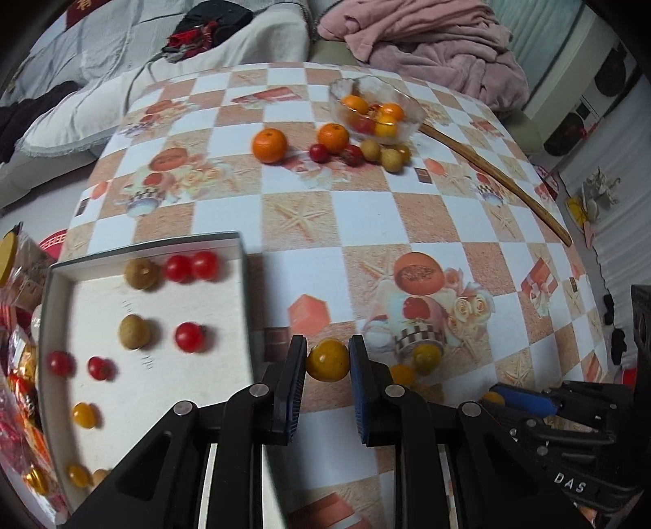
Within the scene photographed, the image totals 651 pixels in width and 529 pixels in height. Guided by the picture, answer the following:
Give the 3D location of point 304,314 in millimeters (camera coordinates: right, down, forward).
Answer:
(-18, 27, 186)

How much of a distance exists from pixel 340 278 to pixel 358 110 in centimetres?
22.6

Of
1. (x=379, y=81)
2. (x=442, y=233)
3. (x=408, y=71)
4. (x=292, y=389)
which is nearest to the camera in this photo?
(x=292, y=389)

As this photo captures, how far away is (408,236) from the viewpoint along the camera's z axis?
0.228 meters

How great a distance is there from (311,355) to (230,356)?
0.080 metres

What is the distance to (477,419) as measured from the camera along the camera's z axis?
58 millimetres

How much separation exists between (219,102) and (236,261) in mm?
279

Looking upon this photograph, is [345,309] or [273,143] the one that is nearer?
[345,309]

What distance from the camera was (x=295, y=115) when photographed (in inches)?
11.09

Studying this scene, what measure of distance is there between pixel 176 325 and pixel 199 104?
0.328 meters

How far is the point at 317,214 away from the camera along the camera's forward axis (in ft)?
0.729

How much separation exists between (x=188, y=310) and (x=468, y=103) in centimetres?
64.9

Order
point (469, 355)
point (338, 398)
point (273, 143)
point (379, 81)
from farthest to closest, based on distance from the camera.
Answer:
1. point (379, 81)
2. point (273, 143)
3. point (469, 355)
4. point (338, 398)

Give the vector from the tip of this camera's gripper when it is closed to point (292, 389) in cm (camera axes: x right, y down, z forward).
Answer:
(-1.2, 0.4, -5.0)

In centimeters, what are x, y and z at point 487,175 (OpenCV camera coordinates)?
(24.1, -15.4, 30.1)

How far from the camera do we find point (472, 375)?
18.5 cm

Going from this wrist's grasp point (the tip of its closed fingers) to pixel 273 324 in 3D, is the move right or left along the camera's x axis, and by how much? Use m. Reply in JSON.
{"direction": "left", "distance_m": 0.040}

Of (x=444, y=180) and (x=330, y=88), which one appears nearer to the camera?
(x=330, y=88)

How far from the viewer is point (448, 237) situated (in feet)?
0.776

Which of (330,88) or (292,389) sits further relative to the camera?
(330,88)

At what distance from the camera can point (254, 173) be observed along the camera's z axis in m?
0.232

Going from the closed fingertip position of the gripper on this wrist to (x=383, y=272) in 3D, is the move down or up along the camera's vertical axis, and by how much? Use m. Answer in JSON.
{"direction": "up", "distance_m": 0.039}

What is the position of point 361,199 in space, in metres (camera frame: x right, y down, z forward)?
(0.033, -0.077, 0.237)

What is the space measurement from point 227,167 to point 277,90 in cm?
19.3

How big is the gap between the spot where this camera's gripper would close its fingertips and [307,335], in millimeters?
52

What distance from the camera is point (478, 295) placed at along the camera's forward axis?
0.709 ft

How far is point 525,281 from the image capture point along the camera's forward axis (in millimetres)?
235
